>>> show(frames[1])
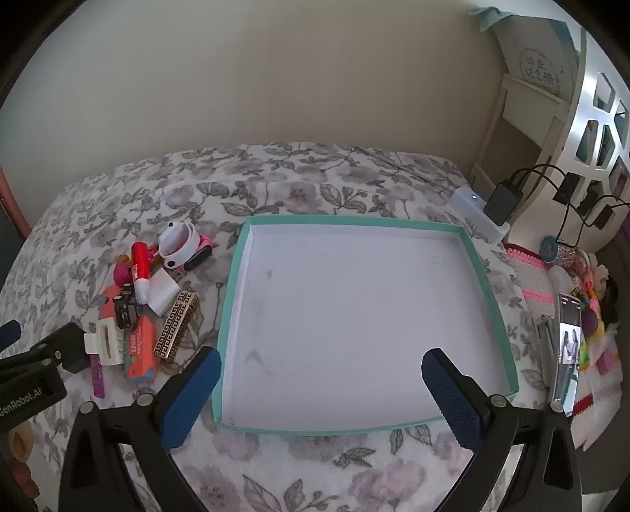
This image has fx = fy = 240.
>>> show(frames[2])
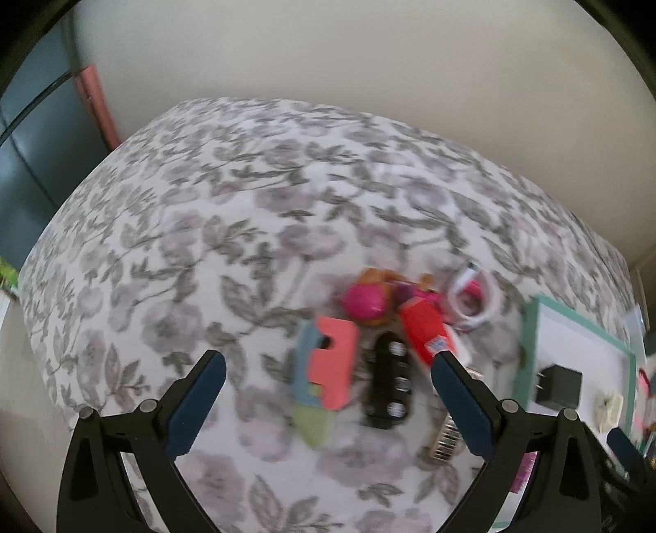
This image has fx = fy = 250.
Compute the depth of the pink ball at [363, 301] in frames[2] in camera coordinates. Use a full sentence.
As far as I can tell, the pink ball at [363, 301] in frames[2] is 188 mm from the camera.

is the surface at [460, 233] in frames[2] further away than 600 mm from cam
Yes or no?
no

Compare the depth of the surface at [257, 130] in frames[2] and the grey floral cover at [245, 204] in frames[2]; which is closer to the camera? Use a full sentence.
Between the surface at [257, 130] in frames[2] and the grey floral cover at [245, 204] in frames[2], the one that comes first in depth is the grey floral cover at [245, 204] in frames[2].

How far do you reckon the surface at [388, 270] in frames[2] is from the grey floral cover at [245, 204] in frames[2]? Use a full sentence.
Measured point to point, the surface at [388, 270] in frames[2] and the grey floral cover at [245, 204] in frames[2] are 175 mm apart.

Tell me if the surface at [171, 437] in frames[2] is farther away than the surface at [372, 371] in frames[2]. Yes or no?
no

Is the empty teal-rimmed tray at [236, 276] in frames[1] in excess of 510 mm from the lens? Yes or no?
no

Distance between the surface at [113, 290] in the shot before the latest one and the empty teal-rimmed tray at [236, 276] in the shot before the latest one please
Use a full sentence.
The segment joining the surface at [113, 290] in the shot before the latest one and the empty teal-rimmed tray at [236, 276] in the shot before the latest one has a length of 177 mm.

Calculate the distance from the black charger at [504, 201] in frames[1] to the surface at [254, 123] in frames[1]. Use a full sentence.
The direct distance between the black charger at [504, 201] in frames[1] and the surface at [254, 123] in frames[1] works out to 519 mm.

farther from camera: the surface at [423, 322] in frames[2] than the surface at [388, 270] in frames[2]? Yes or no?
no

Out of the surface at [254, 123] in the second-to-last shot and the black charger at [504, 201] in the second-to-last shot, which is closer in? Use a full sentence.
Checking the surface at [254, 123] in the second-to-last shot against the black charger at [504, 201] in the second-to-last shot, the one with less depth is the black charger at [504, 201] in the second-to-last shot.

